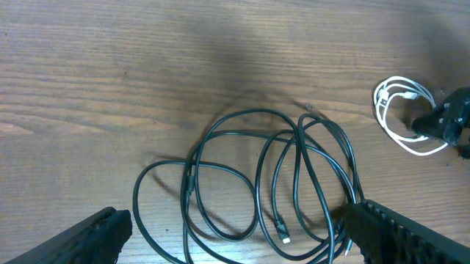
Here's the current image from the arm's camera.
the small plug seen at <281, 227> less than 10 in from the end effector fingertips
=> yes
